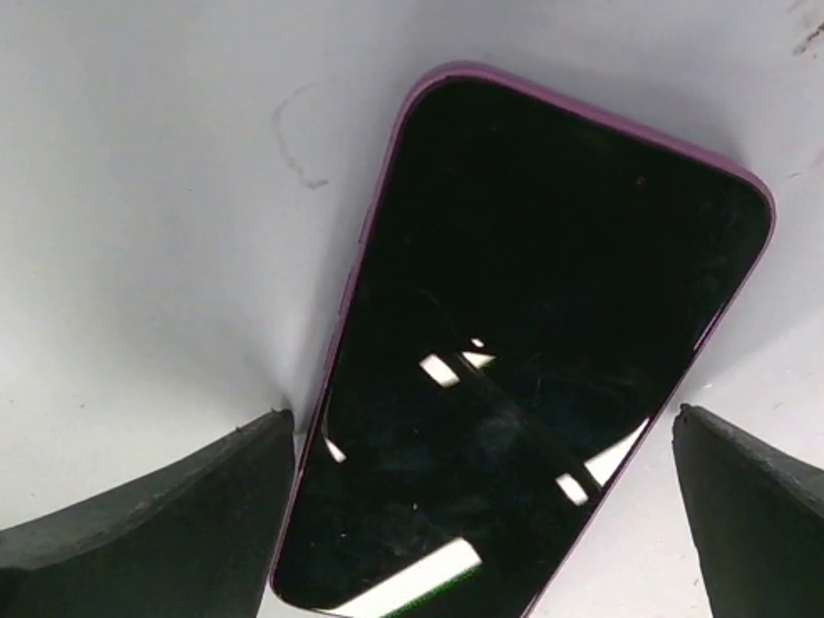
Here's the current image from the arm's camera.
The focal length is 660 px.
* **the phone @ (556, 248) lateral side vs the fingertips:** Right
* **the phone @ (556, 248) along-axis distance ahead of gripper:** 1 cm
